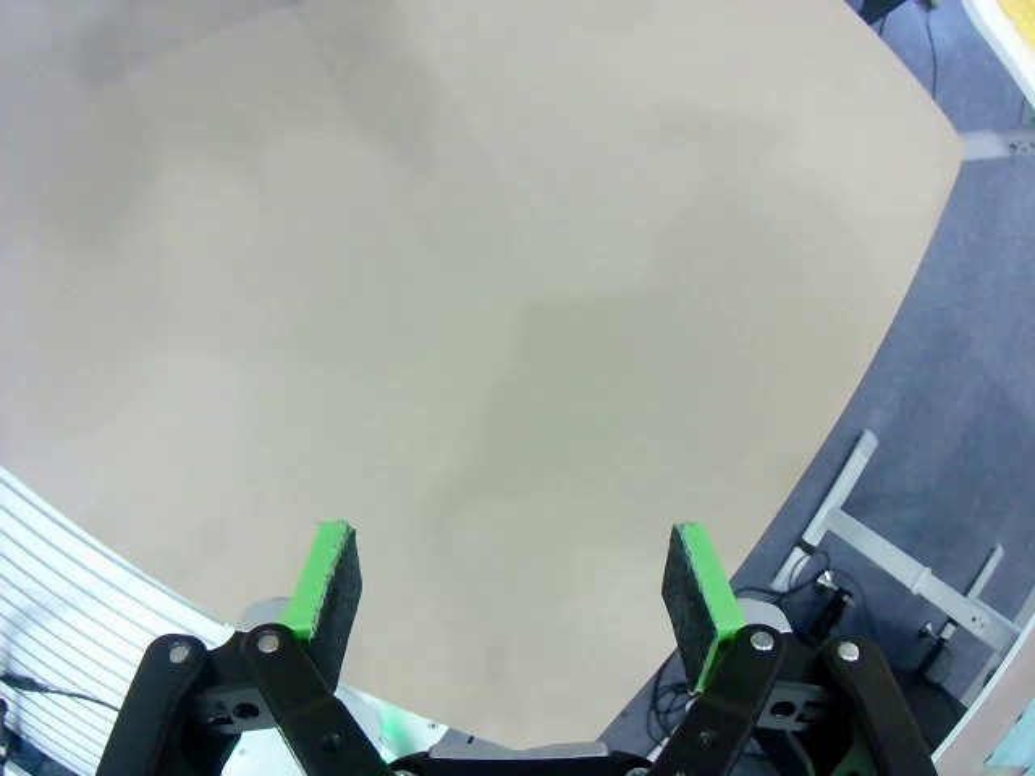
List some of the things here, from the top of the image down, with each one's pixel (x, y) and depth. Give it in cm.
- grey metal stand: [966, 611], 86.4 cm
- white slatted panel: [75, 615], 45.6 cm

